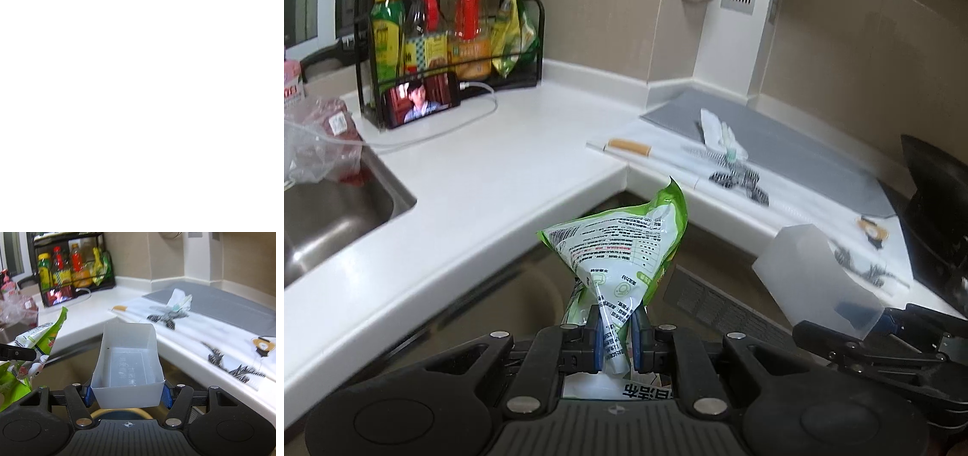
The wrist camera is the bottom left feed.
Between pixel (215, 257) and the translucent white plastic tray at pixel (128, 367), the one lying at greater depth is pixel (215, 257).
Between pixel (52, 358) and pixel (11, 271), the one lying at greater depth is pixel (11, 271).
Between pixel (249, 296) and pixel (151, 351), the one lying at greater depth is pixel (249, 296).
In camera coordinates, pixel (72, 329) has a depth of 15 inches.
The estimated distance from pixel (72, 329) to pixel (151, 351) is 11 inches.
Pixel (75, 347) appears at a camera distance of 16 inches.
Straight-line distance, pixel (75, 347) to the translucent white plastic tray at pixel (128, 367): 11 inches.
